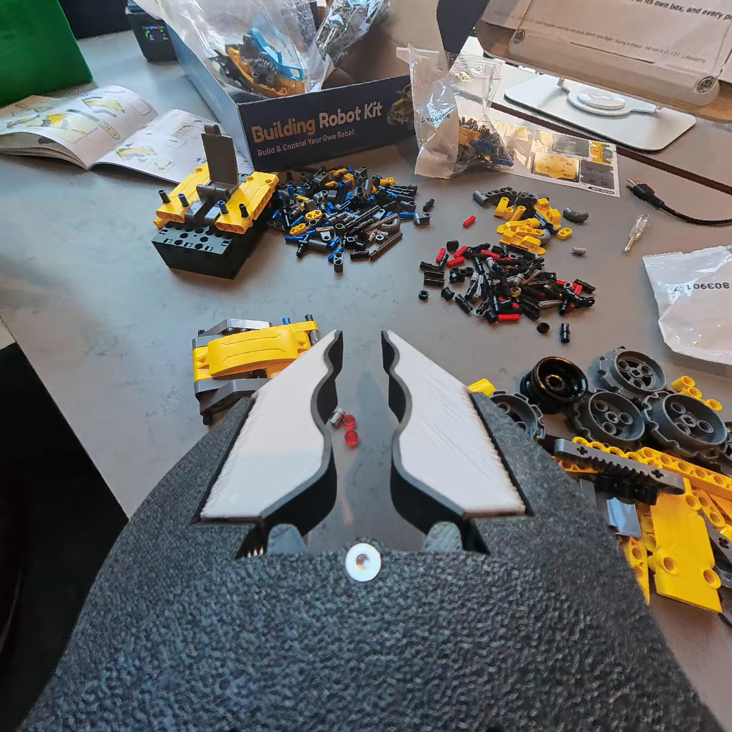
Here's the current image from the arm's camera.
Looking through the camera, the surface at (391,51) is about 39.2 cm away.
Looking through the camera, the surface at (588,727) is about 3.7 cm away.
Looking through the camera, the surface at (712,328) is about 21.0 cm away.
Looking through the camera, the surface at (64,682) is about 4.2 cm away.
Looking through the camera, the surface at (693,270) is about 23.5 cm away.
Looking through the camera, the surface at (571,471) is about 16.5 cm away.
